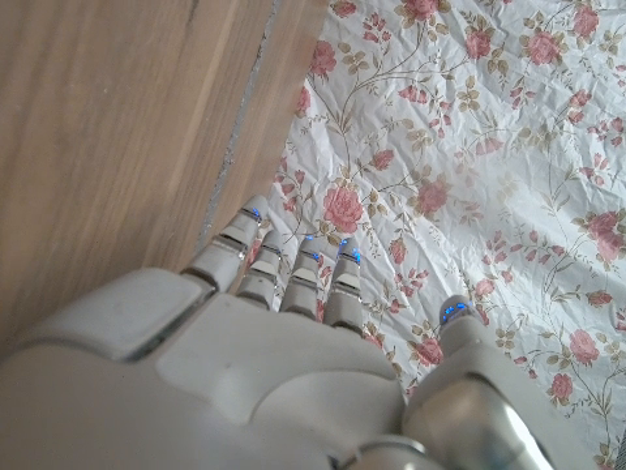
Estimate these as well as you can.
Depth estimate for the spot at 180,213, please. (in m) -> approximately 0.232 m
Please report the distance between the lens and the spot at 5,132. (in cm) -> approximately 9.9 cm
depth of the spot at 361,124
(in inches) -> approximately 22.0 in
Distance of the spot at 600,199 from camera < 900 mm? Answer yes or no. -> yes
